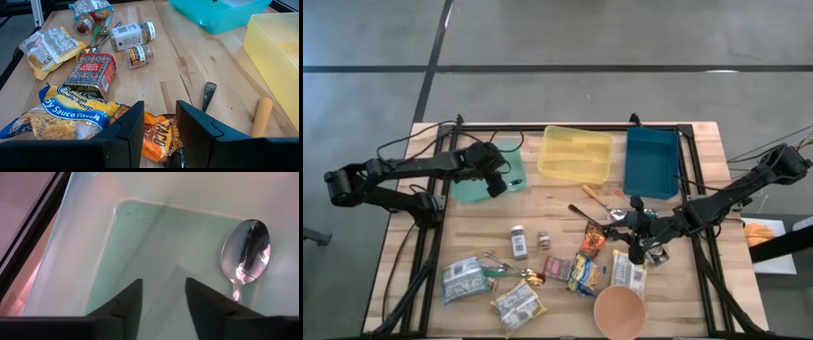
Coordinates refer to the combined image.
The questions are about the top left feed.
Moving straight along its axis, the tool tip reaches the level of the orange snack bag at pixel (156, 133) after 3 inches.
